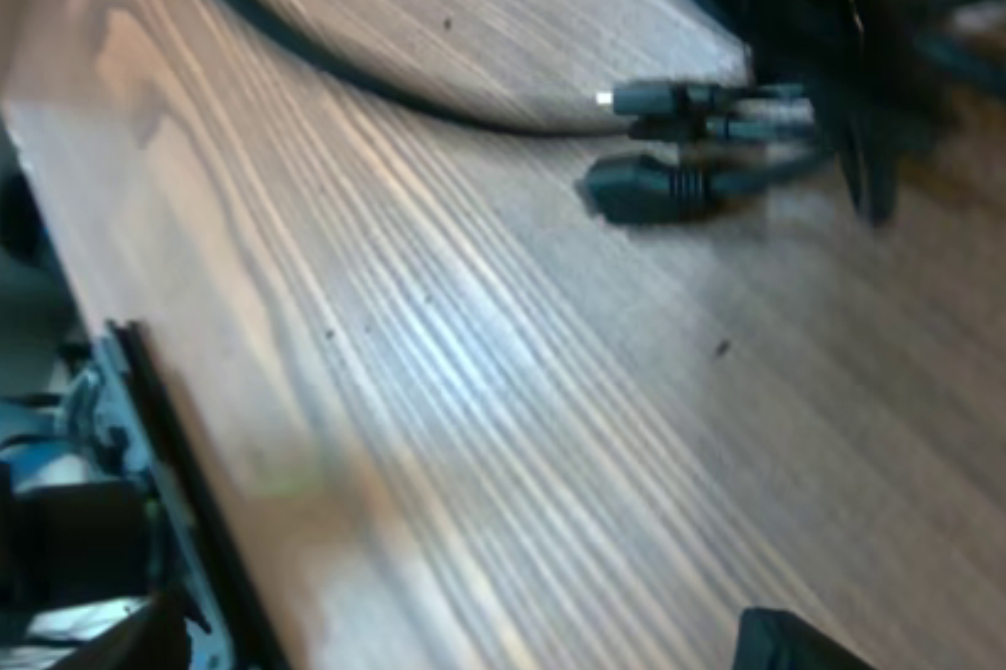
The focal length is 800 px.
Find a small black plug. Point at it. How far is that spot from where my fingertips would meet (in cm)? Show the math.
Where the fingertips would meet: at (471, 646), depth ≈ 9.5 cm
Small black plug: at (641, 192), depth ≈ 23.0 cm
Forward = object depth − fingertip depth = 23.0 − 9.5 = 13.5 cm
Right of the fingertips ≈ 4.9 cm
Down from the fingertips ≈ -8.2 cm
Distance = √(forward² + right² + down²) = √(13.5² + 4.9² + (-8.2)²) = 16.5 cm
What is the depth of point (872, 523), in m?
0.195
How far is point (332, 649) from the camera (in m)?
0.351
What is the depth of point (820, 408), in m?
0.204
